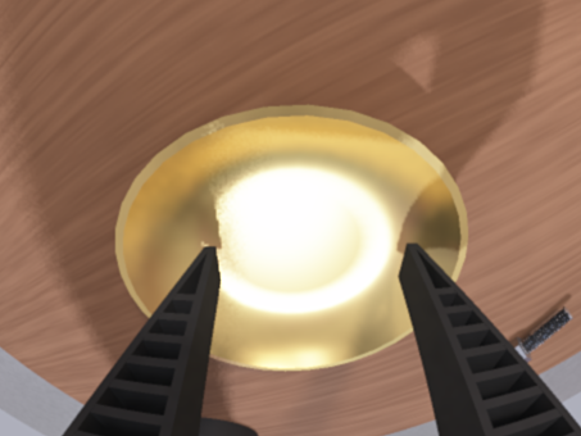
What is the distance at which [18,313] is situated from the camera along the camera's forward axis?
18.2 cm

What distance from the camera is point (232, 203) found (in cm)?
12.9

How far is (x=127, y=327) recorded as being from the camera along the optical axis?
0.183 metres

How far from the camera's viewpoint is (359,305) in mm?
160

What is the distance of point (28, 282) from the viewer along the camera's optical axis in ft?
0.535

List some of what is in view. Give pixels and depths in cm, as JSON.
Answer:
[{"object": "bowl", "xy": [293, 231], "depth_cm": 13.8}, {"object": "bolt", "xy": [541, 334], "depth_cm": 19.3}]

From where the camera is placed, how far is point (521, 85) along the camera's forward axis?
0.351 feet

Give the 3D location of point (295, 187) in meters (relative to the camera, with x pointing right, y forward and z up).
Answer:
(0.002, 0.126, 0.011)

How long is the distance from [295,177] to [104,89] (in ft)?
0.243

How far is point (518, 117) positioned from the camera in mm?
115

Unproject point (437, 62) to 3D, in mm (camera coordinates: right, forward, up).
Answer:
(50, 103, 51)

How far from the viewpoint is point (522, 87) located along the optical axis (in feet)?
0.353
